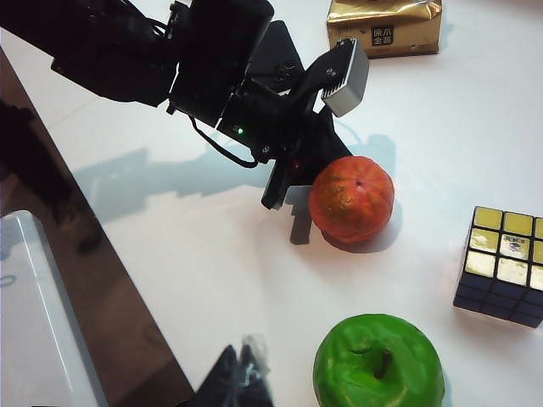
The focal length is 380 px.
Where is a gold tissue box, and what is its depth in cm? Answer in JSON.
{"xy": [389, 27], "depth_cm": 46.8}
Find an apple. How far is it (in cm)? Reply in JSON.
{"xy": [376, 360], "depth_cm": 23.1}
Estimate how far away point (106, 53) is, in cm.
29.0
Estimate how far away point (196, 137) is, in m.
0.498
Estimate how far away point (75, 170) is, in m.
0.516
